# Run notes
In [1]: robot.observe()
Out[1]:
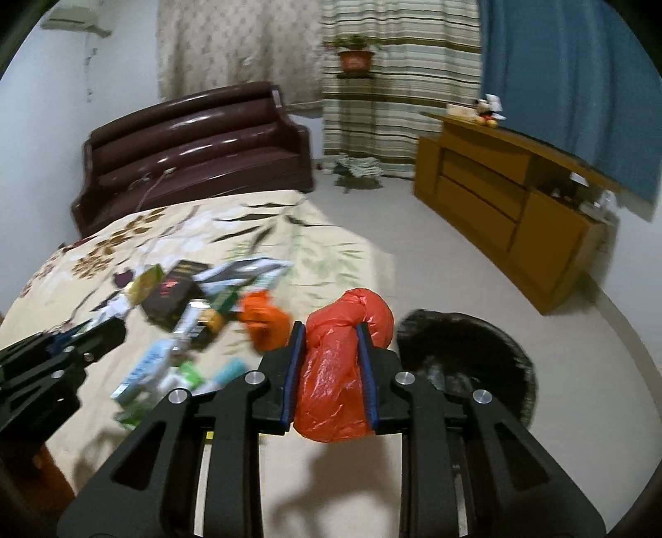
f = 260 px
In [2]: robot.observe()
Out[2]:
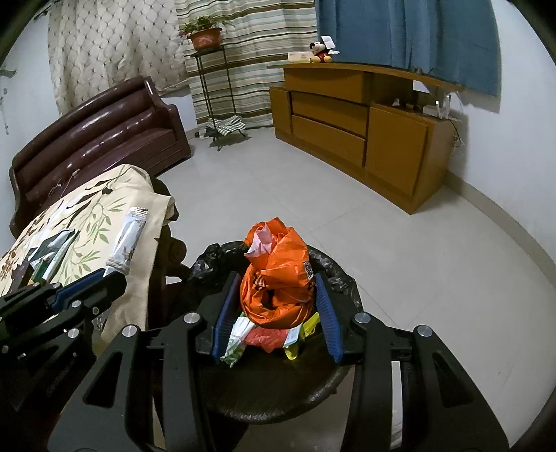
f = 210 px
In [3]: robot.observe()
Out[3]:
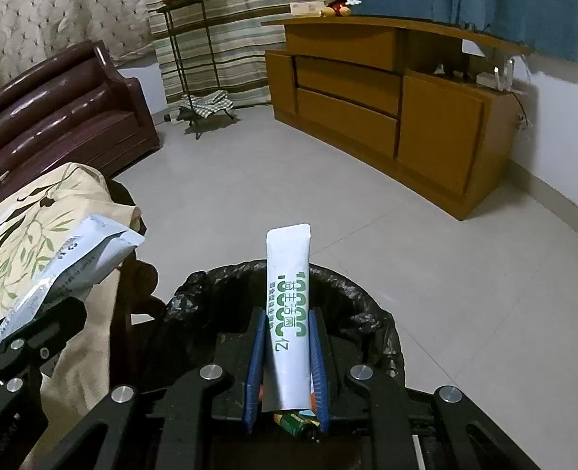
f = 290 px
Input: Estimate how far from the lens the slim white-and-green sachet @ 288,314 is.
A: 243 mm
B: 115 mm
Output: B
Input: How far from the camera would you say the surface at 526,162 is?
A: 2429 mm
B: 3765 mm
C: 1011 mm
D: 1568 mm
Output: C
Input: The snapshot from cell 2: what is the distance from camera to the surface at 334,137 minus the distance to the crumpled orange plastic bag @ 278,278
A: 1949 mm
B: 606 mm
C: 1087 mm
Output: C
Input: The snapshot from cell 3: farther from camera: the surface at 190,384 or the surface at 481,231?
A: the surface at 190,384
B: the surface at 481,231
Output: B
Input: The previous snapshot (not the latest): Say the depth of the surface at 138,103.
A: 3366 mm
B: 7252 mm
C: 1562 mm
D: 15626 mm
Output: C
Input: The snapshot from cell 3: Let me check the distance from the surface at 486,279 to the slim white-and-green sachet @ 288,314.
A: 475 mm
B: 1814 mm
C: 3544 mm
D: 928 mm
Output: D
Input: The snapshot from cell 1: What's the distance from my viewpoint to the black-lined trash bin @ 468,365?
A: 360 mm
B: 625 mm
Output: A
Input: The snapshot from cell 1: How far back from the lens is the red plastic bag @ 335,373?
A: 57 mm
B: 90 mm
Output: B
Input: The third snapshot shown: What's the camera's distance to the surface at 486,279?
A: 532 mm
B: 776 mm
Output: B
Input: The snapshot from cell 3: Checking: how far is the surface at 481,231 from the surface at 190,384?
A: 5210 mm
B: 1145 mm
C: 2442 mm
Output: B
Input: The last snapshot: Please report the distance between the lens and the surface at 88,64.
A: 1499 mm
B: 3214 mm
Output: A
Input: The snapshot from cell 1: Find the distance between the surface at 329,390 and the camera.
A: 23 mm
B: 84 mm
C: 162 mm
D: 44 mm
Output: B
